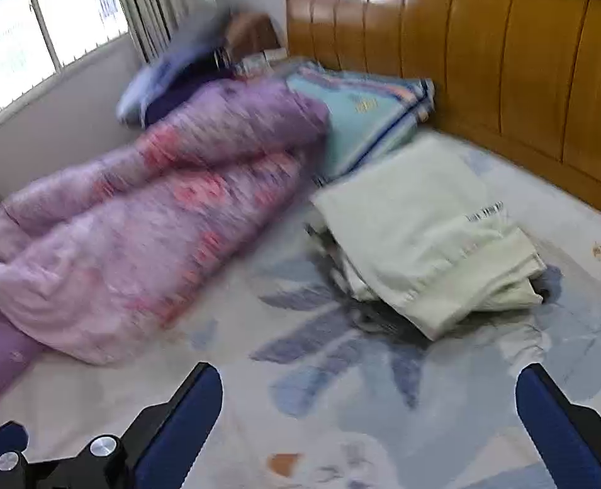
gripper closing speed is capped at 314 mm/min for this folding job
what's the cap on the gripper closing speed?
314 mm/min

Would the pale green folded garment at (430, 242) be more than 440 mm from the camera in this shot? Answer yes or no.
yes

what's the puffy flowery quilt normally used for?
keeping warm in bed

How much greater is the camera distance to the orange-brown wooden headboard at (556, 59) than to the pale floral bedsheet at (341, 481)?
125 mm

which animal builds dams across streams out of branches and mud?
a beaver

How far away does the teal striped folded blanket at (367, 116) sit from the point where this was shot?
1001 mm

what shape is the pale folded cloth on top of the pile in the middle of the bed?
it's roughly a rectangle.

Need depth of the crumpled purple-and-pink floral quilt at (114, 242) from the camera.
837 mm

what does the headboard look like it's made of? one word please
wood

